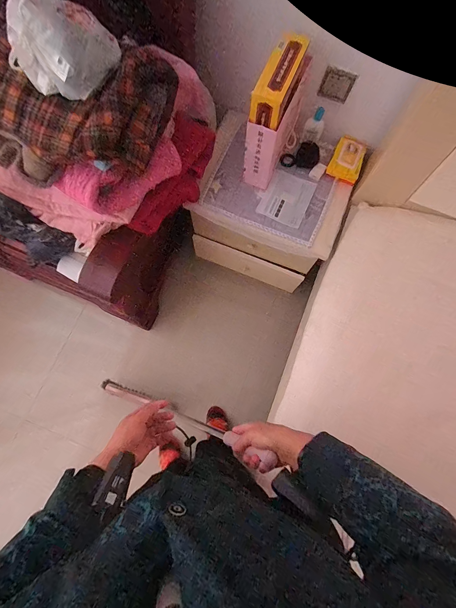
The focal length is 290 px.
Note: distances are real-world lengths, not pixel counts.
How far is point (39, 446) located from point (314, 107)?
222.0 centimetres

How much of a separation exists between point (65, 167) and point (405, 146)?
891 millimetres

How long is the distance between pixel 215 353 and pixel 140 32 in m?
1.241

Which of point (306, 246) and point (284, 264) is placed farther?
point (284, 264)

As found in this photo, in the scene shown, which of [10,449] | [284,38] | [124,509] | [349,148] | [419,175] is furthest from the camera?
[10,449]

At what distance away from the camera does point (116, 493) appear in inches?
14.04

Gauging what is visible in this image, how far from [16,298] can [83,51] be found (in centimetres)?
126.5

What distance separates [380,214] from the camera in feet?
2.912

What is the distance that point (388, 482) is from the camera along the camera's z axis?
0.326m

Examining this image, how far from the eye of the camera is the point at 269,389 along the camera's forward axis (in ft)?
4.237

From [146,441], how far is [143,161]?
599mm

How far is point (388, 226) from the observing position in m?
0.887

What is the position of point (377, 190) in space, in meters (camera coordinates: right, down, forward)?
(0.463, -0.349, 0.888)

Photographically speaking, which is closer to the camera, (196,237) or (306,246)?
(306,246)

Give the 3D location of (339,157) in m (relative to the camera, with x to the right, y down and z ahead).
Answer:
(0.355, -0.466, 0.916)

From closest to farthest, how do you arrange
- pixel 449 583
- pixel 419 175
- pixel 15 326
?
pixel 449 583 < pixel 419 175 < pixel 15 326

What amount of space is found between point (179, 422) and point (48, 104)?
1.059 metres

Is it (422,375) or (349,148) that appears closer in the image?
(422,375)

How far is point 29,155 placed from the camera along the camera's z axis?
651 mm

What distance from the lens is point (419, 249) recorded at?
0.869 m

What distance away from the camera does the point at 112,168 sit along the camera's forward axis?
63.8 centimetres

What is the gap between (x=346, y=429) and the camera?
28.94 inches

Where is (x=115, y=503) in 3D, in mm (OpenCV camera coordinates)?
(-137, 242, 348)
